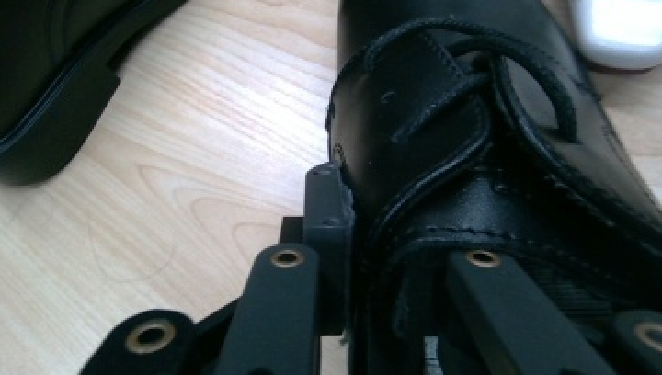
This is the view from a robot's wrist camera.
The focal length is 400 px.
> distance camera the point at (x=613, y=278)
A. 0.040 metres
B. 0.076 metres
B
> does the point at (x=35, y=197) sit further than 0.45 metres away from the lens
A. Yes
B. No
B
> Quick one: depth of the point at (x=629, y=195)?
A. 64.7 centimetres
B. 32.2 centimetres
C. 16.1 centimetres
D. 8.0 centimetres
D
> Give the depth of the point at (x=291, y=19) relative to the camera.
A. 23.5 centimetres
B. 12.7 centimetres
A
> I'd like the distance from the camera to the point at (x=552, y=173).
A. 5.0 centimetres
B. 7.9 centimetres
B
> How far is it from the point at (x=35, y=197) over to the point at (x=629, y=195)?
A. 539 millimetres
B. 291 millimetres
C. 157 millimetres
B
